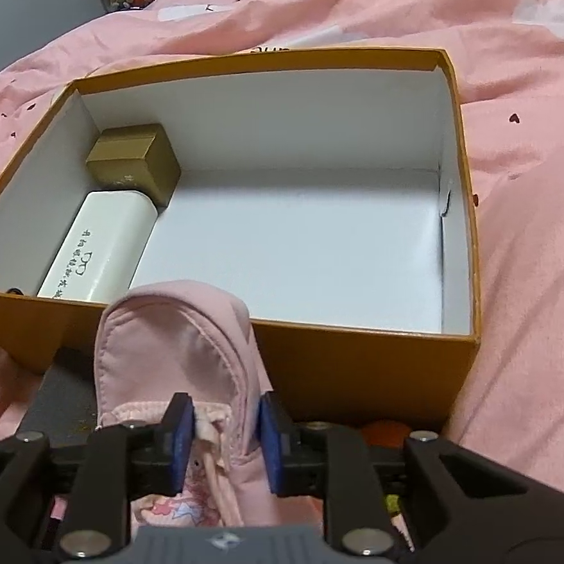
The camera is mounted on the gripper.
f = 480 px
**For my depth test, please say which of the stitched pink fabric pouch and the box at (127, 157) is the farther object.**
Comparing how far the stitched pink fabric pouch and the box at (127, 157) are from the camera, the farther is the box.

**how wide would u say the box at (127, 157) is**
The box at (127, 157) has a width of 8 cm.

